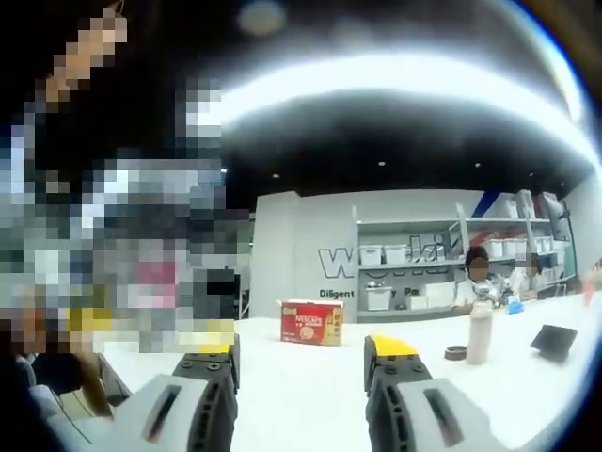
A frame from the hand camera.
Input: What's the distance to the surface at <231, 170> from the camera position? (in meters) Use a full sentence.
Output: The z-distance from the camera to the surface at <231, 170> is 2.83 m.
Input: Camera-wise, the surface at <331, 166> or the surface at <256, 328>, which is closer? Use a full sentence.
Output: Between the surface at <331, 166> and the surface at <256, 328>, the lens is nearest to the surface at <256, 328>.
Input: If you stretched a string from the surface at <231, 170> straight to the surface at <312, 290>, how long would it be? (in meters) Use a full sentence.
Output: The Euclidean distance from the surface at <231, 170> to the surface at <312, 290> measures 2.26 m.
